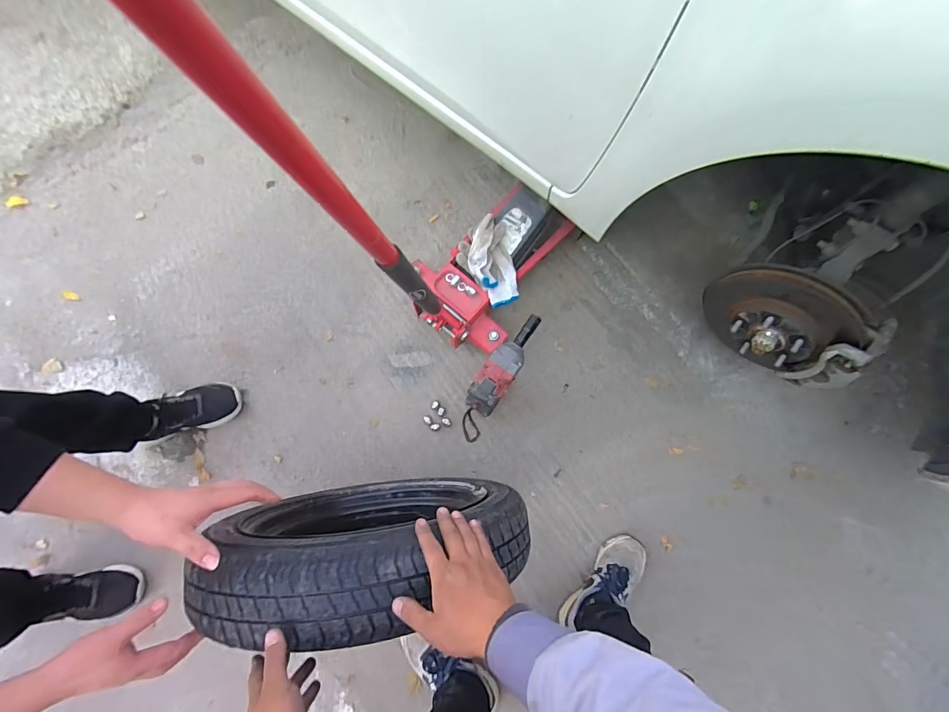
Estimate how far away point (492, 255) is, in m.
1.00
